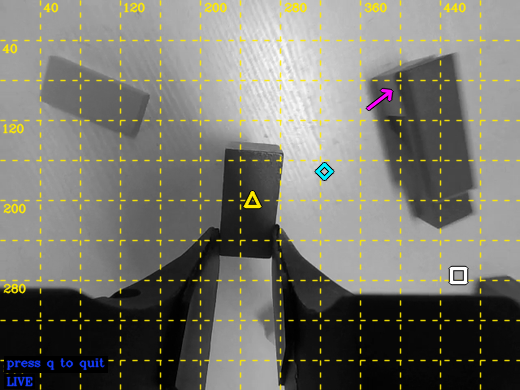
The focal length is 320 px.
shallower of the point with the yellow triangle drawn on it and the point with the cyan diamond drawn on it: the point with the yellow triangle drawn on it
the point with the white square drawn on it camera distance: 23.6 cm
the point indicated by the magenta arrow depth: 18.0 cm
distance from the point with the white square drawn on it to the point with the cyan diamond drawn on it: 13.5 cm
